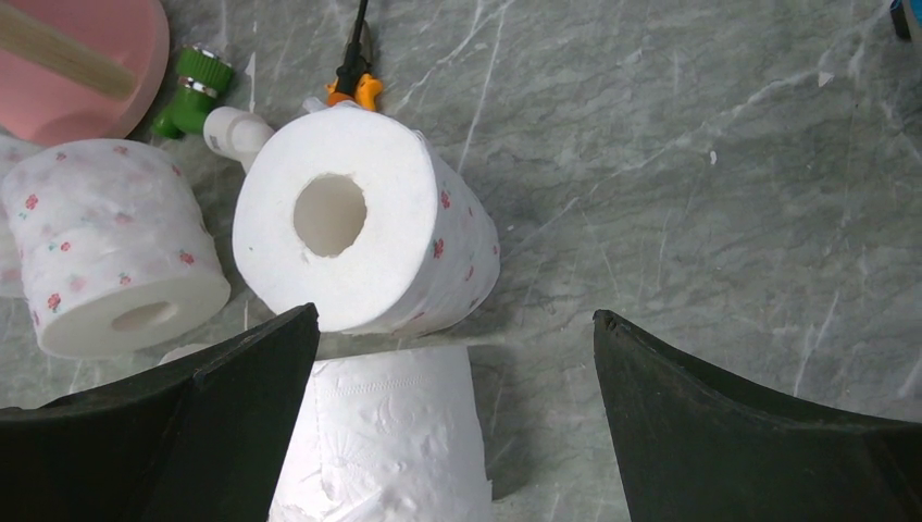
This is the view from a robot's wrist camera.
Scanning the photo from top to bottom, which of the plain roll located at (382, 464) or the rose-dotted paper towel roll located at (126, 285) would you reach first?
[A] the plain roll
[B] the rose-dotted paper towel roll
B
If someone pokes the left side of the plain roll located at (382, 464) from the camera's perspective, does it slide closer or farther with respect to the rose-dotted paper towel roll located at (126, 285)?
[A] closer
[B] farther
B
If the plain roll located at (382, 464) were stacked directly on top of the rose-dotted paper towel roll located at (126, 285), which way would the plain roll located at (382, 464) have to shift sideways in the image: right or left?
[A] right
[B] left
B
